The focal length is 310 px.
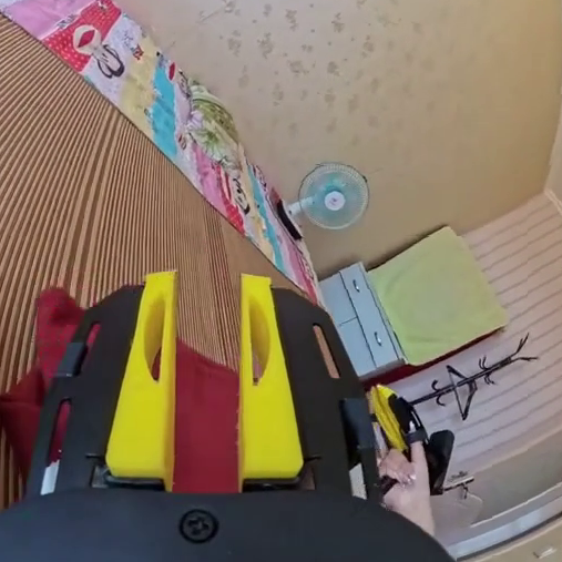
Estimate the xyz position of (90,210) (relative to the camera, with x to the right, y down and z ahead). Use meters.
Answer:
(-0.295, -0.115, 0.421)

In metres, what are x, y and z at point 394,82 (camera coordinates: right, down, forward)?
(0.748, -1.193, 1.667)

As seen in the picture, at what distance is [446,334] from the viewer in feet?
8.618

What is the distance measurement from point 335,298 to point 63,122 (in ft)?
9.112

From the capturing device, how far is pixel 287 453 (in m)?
0.066

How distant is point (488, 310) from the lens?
2.553m

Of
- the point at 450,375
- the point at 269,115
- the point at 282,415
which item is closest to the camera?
the point at 282,415

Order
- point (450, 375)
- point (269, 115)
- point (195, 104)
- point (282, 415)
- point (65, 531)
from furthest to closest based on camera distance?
1. point (450, 375)
2. point (269, 115)
3. point (195, 104)
4. point (282, 415)
5. point (65, 531)

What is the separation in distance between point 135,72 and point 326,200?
1.294 metres

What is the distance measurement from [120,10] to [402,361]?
3.105 m

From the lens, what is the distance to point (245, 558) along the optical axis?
0.041m

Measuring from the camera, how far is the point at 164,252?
0.579 m

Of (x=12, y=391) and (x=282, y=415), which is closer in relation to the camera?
(x=282, y=415)

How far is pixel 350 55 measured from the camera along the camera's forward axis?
1.485 meters

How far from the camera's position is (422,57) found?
1.544m

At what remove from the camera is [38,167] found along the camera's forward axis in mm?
340

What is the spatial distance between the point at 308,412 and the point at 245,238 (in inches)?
41.34

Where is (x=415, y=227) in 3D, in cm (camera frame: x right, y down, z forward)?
(132.6, -50.9, 294.4)

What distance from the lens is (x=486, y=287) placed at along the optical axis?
2642mm

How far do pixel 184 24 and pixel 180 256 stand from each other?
129.3 cm

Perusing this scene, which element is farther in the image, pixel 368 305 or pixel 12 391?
pixel 368 305

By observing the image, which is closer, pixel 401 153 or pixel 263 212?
pixel 263 212

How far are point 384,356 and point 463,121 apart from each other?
6.439 feet
